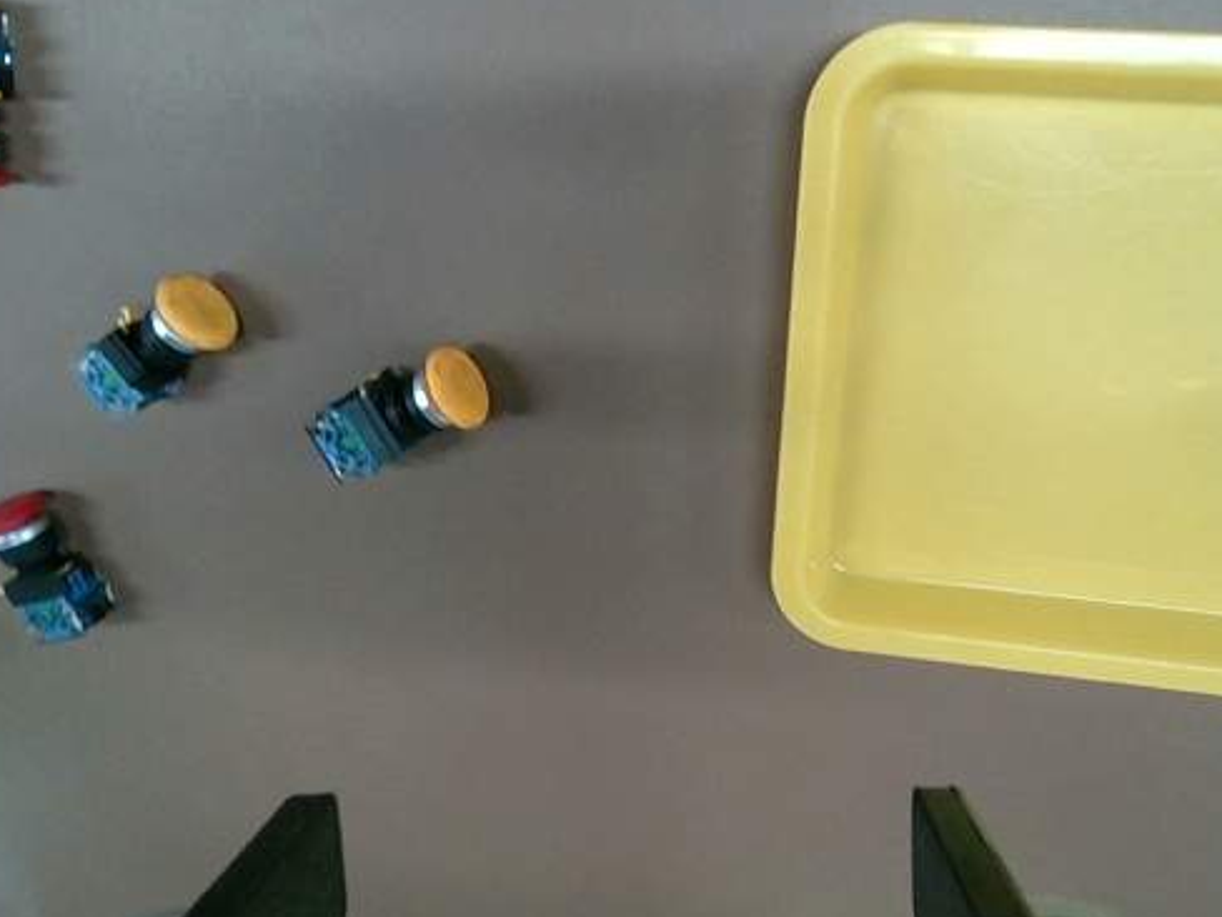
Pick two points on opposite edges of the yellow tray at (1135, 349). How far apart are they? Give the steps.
True size ≈ 26.4 cm
Edges: (1127, 683), (1148, 32)
Size in pixels = sqrt((1148 - 1127)^2 + (683 - 32)^2) = 651 px
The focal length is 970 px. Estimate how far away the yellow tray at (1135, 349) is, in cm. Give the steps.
Depth = focal length * true size / size in pixels = 970 * 26.4 / 651 = 39.3 cm
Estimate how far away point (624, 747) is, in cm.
52.0
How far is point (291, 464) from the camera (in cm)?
49.0
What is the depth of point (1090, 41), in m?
0.34
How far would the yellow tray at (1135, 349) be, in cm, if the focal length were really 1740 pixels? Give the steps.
Depth = focal length * true size / size in pixels = 1740 * 26.4 / 651 = 70.6 cm
